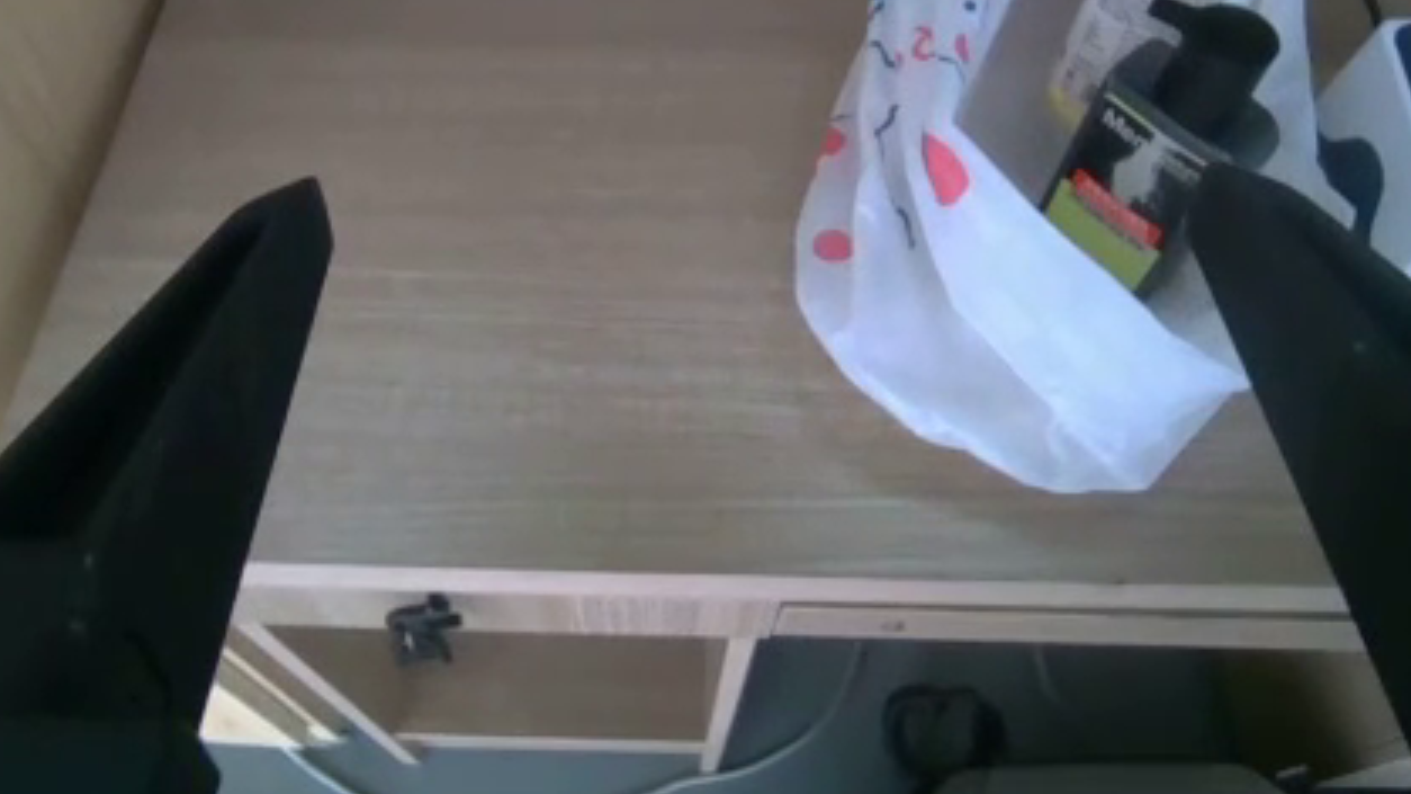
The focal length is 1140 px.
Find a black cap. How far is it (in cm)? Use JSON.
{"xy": [1233, 45], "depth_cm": 37.7}
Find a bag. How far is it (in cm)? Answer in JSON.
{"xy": [1044, 373], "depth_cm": 38.3}
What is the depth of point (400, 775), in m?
1.001
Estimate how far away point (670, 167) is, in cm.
51.0
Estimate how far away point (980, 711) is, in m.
1.026
